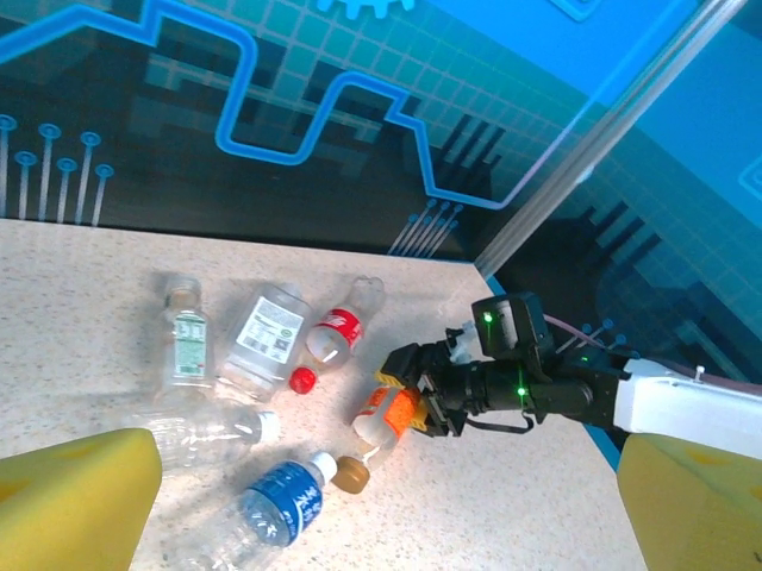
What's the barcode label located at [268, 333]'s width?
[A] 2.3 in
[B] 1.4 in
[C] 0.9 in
[A]

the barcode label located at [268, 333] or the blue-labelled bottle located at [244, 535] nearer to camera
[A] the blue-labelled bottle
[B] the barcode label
[A]

